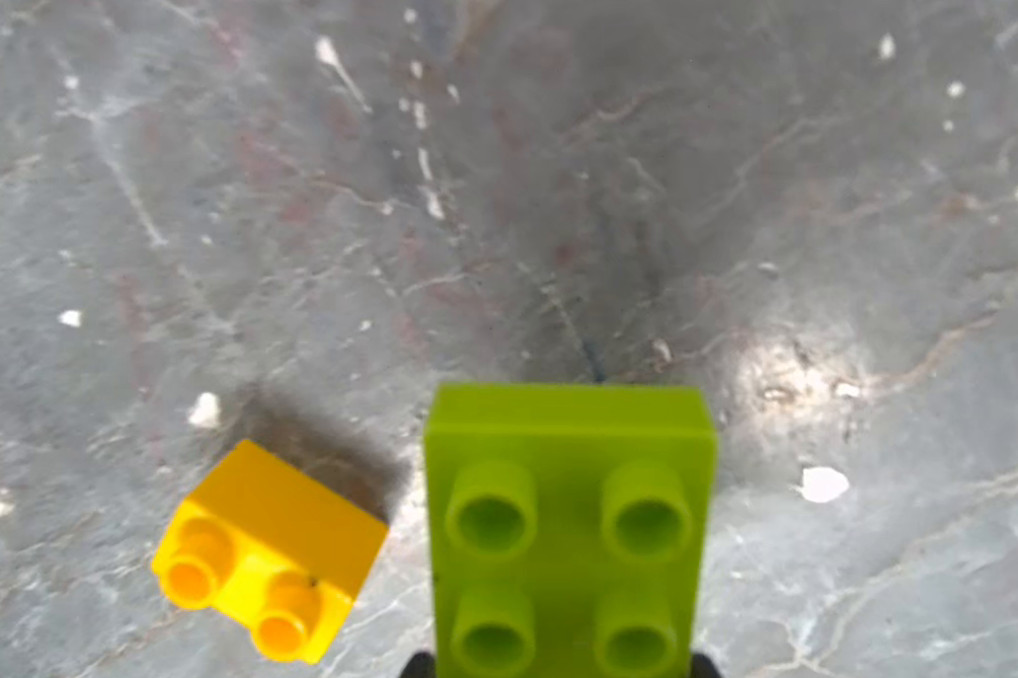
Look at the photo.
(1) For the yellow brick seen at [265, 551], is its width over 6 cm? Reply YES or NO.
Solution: NO
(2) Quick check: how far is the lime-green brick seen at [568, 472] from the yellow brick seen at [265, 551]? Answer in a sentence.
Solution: The real-world distance between the lime-green brick seen at [568, 472] and the yellow brick seen at [265, 551] is approximately 6.3 cm.
